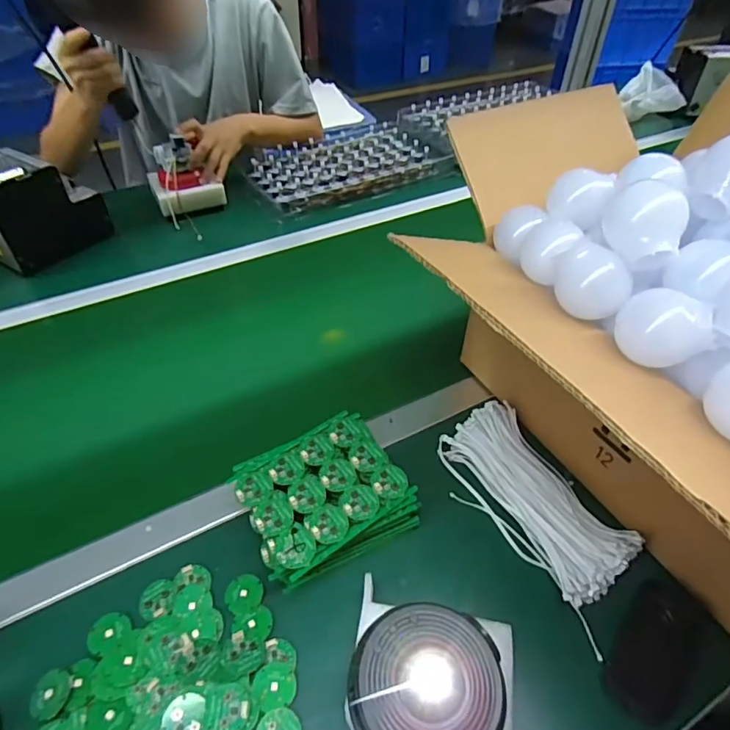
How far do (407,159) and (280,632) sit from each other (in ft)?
3.027

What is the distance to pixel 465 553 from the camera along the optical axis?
0.499 metres

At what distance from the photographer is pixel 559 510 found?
48.5cm

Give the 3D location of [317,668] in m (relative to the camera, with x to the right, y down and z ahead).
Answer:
(-0.040, 0.258, 0.420)

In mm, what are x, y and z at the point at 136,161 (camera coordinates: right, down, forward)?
(-508, -451, 1101)

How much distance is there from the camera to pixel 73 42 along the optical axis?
72.6 cm

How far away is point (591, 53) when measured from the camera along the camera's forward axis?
906mm

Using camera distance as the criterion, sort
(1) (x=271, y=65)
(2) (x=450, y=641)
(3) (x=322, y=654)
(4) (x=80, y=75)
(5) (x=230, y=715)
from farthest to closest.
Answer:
1. (1) (x=271, y=65)
2. (4) (x=80, y=75)
3. (3) (x=322, y=654)
4. (5) (x=230, y=715)
5. (2) (x=450, y=641)

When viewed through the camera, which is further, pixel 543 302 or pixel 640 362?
pixel 543 302

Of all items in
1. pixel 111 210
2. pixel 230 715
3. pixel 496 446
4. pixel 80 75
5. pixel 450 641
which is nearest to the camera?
pixel 450 641

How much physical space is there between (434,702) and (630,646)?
207 mm

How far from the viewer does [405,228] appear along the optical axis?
0.916m

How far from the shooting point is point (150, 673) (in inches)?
15.89

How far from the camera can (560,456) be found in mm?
552

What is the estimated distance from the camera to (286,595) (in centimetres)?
46.0

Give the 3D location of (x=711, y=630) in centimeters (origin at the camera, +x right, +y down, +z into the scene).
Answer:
(31.0, 23.8, 44.4)

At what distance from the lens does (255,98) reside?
104.5 cm

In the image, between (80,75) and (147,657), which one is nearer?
(147,657)

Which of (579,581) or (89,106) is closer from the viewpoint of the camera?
(579,581)

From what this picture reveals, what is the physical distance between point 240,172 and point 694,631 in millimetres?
1000

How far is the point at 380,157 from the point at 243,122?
0.279 m

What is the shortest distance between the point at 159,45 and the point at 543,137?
2.283 feet

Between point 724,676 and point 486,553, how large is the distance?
213 mm
